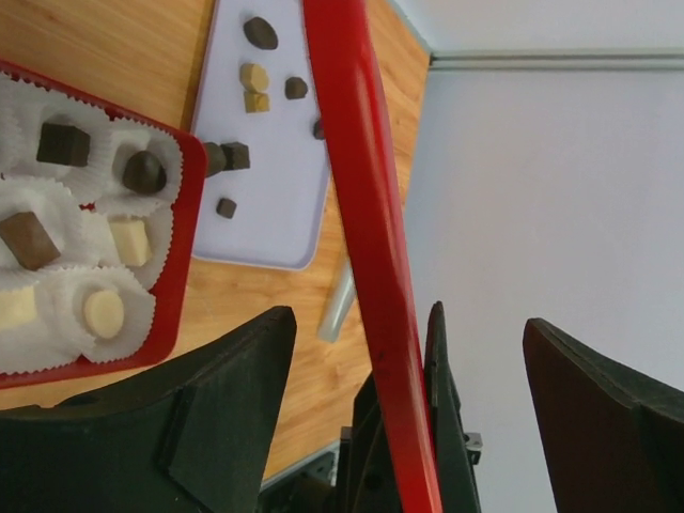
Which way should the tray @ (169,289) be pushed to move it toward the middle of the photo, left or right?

Right.

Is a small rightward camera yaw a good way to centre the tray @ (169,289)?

No.

